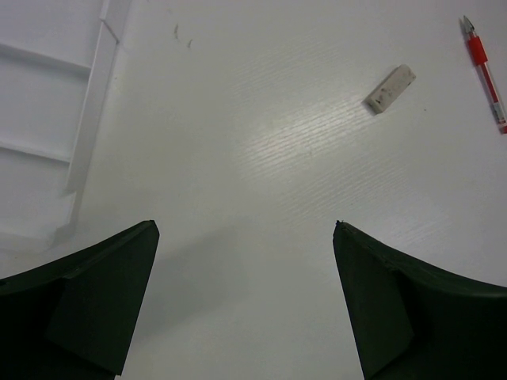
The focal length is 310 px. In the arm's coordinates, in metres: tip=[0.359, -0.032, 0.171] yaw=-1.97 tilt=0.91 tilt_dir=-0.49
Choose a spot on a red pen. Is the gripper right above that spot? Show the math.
Red pen: pixel (486, 73)
Spot straight below the gripper: (231, 214)
Offset right in the picture: about 0.284 m
Offset up in the picture: about 0.152 m
Picture right, in the arm's axes = (cos(yaw), sin(yaw)) = (cos(-1.97), sin(-1.97)) = (-0.389, -0.921)
Picture up, in the arm's axes = (-sin(yaw), cos(yaw)) = (0.921, -0.389)
Move = offset right * picture right + offset up * picture up = 0.284 * (-0.389, -0.921) + 0.152 * (0.921, -0.389) = (0.030, -0.321) m
Target = tip + move = (0.359, -0.032) + (0.030, -0.321) = (0.389, -0.353) m
Distance to move = sqrt(0.030^2 + (-0.321)^2) = 0.322 m
Lined up (within 0.02 m)? 0.322 >= 0.02, so no
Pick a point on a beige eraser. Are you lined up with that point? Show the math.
Beige eraser: pixel (390, 88)
Spot straight below the gripper: (231, 214)
Offset right in the picture: about 0.165 m
Offset up in the picture: about 0.128 m
Picture right, in the arm's axes = (cos(yaw), sin(yaw)) = (cos(-1.97), sin(-1.97)) = (-0.389, -0.921)
Picture up, in the arm's axes = (-sin(yaw), cos(yaw)) = (0.921, -0.389)
Move = offset right * picture right + offset up * picture up = 0.165 * (-0.389, -0.921) + 0.128 * (0.921, -0.389) = (0.054, -0.202) m
Target = tip + move = (0.359, -0.032) + (0.054, -0.202) = (0.413, -0.234) m
Distance to move = sqrt(0.054^2 + (-0.202)^2) = 0.209 m
Lined up (within 0.02 m)? 0.209 >= 0.02, so no
